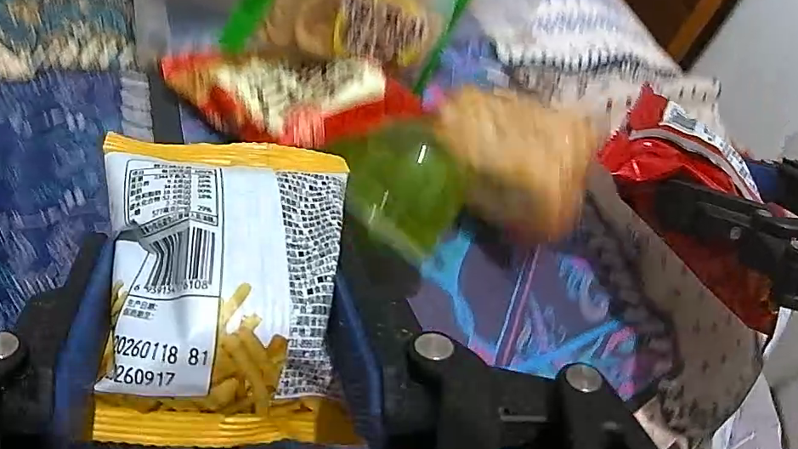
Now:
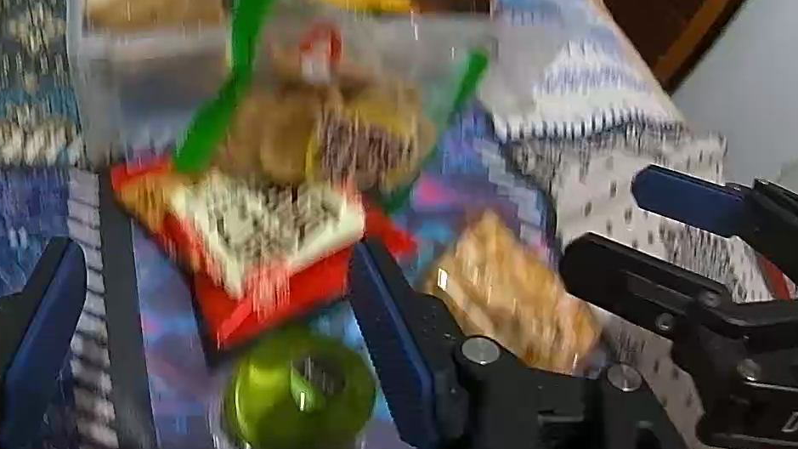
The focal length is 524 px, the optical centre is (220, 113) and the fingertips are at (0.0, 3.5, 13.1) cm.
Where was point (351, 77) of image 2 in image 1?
out of view
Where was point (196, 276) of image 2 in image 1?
[241, 130]
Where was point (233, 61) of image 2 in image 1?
out of view
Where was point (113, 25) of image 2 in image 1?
out of view
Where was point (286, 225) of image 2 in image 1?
[318, 91]
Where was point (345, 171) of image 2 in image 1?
[367, 47]
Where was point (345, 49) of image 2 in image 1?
out of view
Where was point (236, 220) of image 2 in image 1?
[273, 93]
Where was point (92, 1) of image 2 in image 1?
out of view
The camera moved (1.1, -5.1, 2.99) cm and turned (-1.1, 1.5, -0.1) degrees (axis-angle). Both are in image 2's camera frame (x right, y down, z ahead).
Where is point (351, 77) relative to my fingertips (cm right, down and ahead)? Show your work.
Match in image 1: out of view, so can't triangulate
Estimated depth: about 16.6 cm
Right of the camera: about 4.3 cm
Down from the camera: about -1.2 cm
From the fingertips = (right, down, depth) - fingertips = (4.3, -1.2, 16.6) - (0.0, 3.5, 13.1) = (4.3, -4.7, 3.5) cm
Between the fingers? no
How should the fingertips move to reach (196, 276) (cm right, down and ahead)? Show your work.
Match in image 1: (241, 130)
Lens distortion: small
Corrected for the turn = (241, 130) rotated by (1.1, -1.5, 0.1) degrees = (227, 120)
Parallax in y = 120 - 276 = -156 px
Pixels from centre = 120 - 113 = 7 px
Depth = (focal length * move down - pixels from centre * move ahead) / parallax = (524 * (-5.1) - 7 * 2.99) / (-156) = (-2672.4 - 20.93) / (-156) = -2693.33 / (-156) = 17.3 cm
Right of the camera: about -0.8 cm
Down from the camera: about 5.5 cm
From the fingertips = (right, down, depth) - fingertips = (-0.8, 5.5, 17.3) - (0.0, 3.5, 13.1) = (-0.8, 2.0, 4.2) cm
Between the fingers? no
